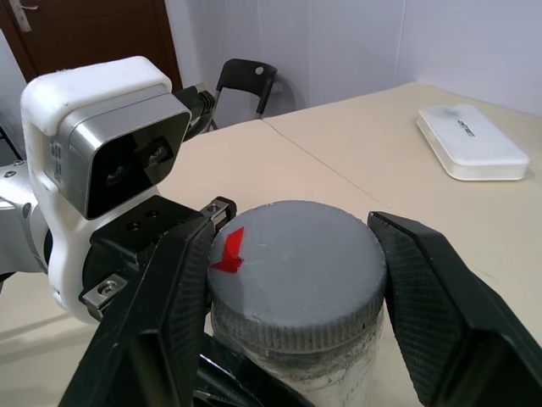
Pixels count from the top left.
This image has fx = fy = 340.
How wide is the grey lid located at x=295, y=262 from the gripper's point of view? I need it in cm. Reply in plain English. The real width of the grey lid located at x=295, y=262 is roughly 4.5 cm.
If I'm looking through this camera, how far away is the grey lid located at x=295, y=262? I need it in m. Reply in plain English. The z-distance from the camera to the grey lid located at x=295, y=262 is 0.087 m.
